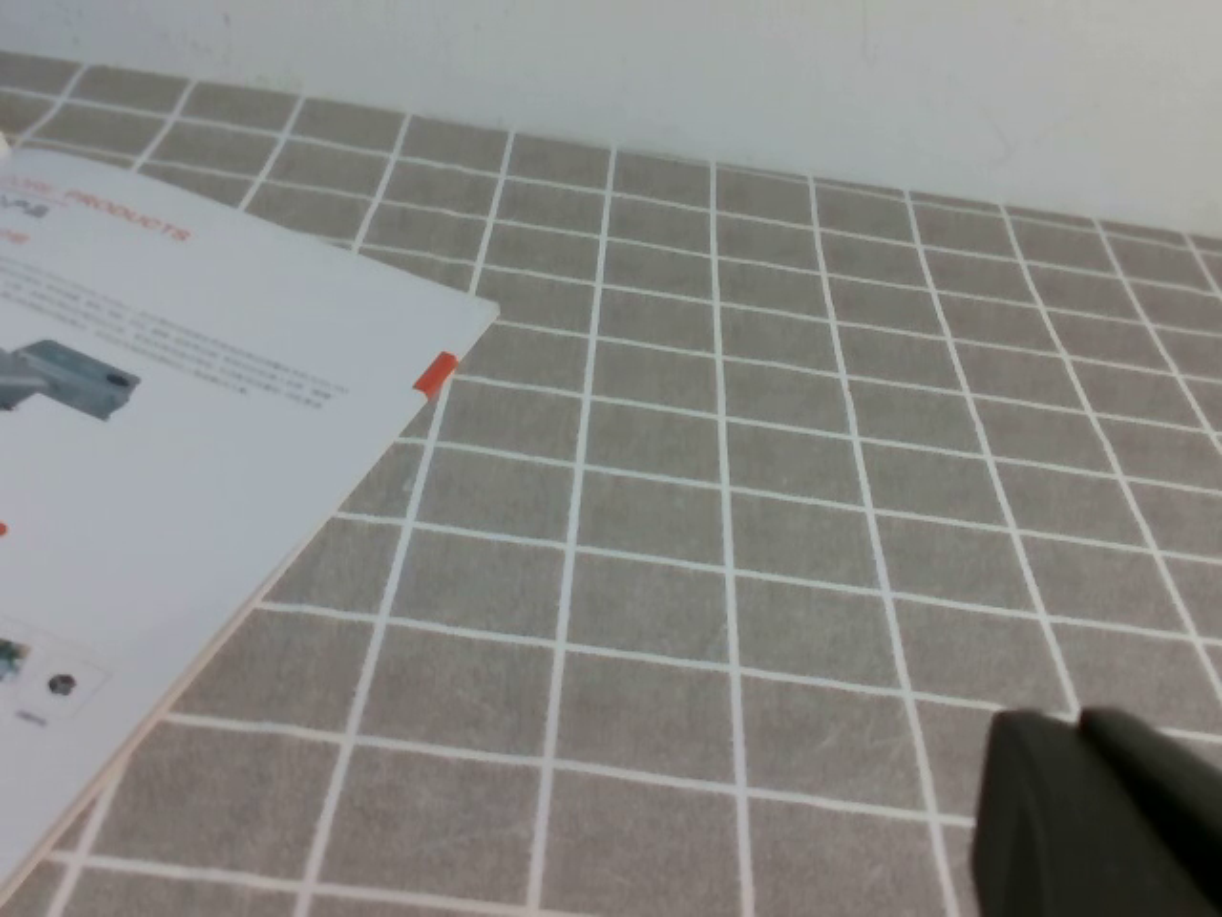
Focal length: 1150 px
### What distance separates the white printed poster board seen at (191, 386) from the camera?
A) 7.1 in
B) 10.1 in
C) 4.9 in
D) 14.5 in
D)

